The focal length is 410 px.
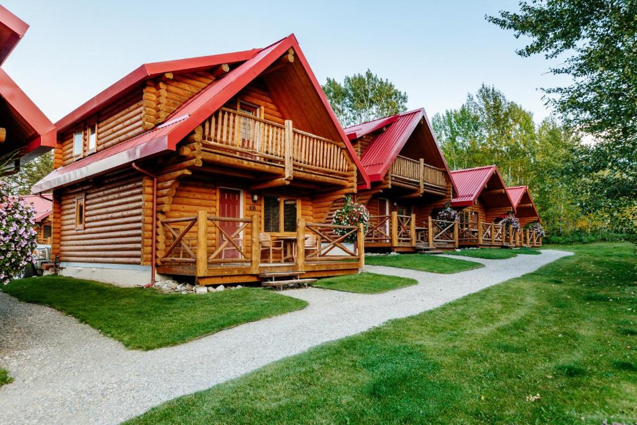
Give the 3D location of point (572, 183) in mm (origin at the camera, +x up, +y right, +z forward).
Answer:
(812, 7212, 11617)

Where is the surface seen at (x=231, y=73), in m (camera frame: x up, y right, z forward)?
(4.28, -2.68, 12.57)

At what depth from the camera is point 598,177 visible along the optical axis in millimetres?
10555

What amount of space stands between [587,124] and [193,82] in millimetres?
11804

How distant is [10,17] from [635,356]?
9586 millimetres

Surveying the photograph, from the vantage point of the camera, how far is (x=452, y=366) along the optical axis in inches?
198

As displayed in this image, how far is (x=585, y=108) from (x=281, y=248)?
9.79 meters

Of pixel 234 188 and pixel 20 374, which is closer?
pixel 20 374

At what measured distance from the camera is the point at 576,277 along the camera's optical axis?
12.3 m

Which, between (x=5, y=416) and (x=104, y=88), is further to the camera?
(x=104, y=88)

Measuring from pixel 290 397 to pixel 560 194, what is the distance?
36.9 m

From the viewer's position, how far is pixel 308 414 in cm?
390

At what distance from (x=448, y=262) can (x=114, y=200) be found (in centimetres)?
1172

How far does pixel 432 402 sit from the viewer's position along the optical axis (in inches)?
159

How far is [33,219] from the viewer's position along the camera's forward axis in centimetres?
621

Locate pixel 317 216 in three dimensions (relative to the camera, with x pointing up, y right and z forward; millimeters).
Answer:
(-138, -34, 15125)

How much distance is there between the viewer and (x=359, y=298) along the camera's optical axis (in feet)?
31.2

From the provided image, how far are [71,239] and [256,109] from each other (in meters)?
7.83

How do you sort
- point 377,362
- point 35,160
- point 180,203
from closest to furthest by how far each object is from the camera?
point 377,362, point 180,203, point 35,160

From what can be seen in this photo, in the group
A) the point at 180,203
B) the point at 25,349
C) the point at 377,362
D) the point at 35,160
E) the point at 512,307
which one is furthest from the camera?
the point at 35,160

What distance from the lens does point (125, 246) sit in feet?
37.1

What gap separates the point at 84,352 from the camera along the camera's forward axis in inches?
244

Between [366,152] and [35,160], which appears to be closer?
[366,152]
